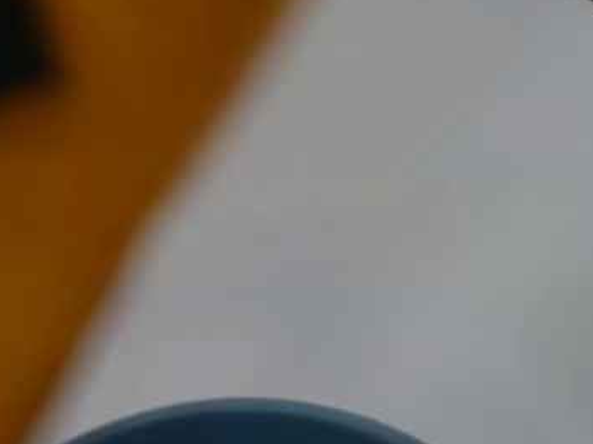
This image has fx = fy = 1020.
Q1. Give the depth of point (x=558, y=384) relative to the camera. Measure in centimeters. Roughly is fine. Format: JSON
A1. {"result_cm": 37}

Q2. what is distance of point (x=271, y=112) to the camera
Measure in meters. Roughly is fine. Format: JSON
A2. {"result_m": 0.57}

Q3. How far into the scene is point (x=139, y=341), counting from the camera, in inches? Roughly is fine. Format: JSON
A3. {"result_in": 18}

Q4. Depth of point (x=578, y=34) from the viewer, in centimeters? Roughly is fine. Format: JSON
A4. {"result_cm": 53}

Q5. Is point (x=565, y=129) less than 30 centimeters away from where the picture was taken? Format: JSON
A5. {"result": false}

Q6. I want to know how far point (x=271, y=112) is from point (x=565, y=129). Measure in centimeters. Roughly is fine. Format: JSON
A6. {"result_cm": 17}

